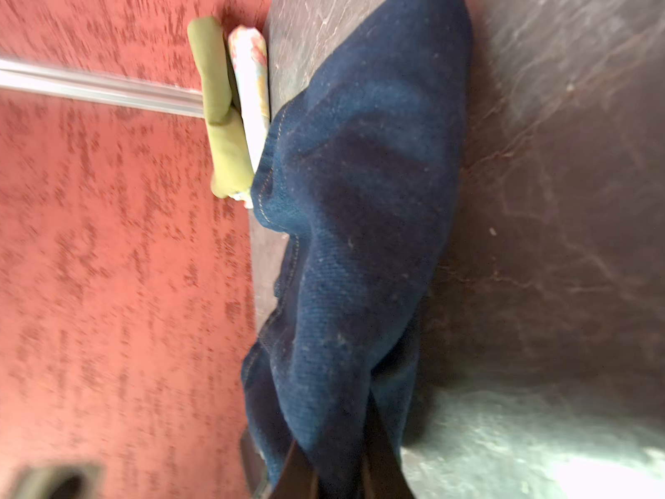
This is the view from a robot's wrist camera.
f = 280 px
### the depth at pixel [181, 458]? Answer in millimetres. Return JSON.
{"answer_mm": 527}

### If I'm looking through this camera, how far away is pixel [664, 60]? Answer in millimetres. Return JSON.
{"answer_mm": 77}

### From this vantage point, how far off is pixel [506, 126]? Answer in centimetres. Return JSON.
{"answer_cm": 11.5}

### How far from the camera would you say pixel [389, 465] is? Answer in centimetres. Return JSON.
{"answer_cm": 6.3}

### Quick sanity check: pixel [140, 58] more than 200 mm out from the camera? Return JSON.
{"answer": true}

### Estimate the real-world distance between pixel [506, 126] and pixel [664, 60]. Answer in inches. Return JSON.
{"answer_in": 1.7}

